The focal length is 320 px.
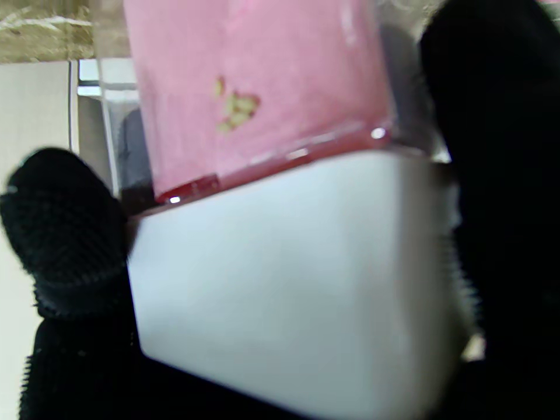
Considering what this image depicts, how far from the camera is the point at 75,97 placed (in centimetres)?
39.4

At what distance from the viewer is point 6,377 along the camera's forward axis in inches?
15.38

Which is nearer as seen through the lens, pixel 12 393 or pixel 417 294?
pixel 417 294

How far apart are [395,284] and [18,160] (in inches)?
19.54

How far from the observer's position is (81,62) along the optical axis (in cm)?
36.5

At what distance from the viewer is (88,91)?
385mm

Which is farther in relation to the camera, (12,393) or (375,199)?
(12,393)

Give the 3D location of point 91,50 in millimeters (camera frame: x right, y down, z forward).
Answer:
(-191, -162, 304)

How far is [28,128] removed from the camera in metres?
0.387

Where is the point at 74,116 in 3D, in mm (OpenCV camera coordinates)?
(-270, -124, 395)

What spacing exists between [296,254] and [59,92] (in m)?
0.470

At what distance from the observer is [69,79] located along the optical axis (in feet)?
1.284

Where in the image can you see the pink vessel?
(262, 87)

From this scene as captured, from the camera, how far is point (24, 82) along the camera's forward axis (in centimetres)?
38.5

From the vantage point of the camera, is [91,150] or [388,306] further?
[91,150]

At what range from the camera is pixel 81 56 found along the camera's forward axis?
315mm

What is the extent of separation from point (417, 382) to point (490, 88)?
2.19 inches

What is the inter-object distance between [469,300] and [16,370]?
545mm
